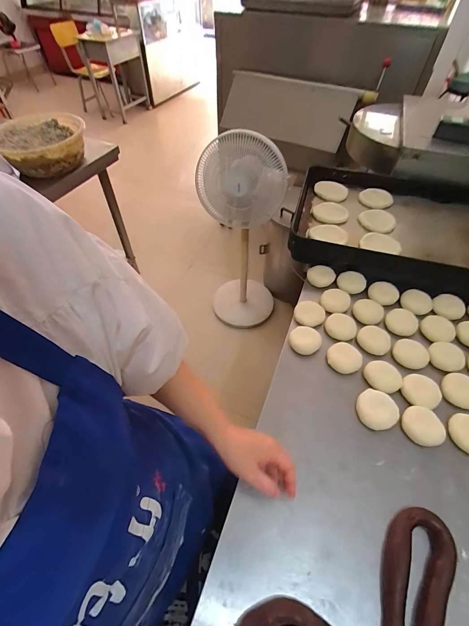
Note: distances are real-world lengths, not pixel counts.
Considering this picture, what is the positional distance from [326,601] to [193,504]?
232mm

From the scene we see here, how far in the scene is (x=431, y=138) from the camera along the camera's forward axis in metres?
0.931

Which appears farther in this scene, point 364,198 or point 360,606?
point 364,198

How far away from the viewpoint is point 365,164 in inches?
43.96

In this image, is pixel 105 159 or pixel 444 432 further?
pixel 105 159

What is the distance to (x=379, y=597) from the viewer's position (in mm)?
397

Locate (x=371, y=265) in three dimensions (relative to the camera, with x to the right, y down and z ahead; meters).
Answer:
(0.343, -0.118, 0.726)

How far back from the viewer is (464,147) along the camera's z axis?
0.935m

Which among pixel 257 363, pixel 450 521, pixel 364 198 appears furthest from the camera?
pixel 257 363

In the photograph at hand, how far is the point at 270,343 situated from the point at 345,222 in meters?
1.098

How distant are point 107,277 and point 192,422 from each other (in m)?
0.261

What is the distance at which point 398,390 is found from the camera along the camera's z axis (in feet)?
1.860

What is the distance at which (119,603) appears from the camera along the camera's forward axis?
0.324 meters

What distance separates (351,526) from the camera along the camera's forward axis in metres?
0.443

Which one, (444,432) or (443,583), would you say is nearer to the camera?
(443,583)

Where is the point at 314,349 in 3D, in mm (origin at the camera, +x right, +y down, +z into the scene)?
(173, 78, 626)

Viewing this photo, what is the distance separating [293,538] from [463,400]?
41.4cm

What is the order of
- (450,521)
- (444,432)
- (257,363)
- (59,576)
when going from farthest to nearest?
(257,363) → (444,432) → (450,521) → (59,576)

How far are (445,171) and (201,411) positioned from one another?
1033 mm

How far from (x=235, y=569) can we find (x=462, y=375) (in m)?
0.548

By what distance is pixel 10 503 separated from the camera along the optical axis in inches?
6.90

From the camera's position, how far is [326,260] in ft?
2.491

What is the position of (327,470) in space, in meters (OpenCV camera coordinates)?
(0.156, 0.262, 0.484)
